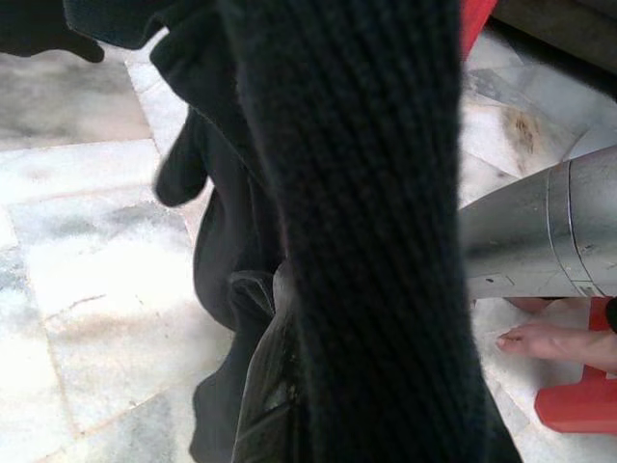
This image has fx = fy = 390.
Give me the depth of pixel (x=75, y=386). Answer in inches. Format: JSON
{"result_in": 24.6}
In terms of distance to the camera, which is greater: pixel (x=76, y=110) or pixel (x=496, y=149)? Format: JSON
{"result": "pixel (x=496, y=149)"}
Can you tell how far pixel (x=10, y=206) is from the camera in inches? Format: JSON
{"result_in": 29.0}
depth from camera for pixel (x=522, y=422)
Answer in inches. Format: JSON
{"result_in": 30.8}
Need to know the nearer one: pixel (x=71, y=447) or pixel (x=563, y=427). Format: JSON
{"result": "pixel (x=71, y=447)"}
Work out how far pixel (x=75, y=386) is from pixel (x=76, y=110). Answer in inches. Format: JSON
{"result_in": 23.1}
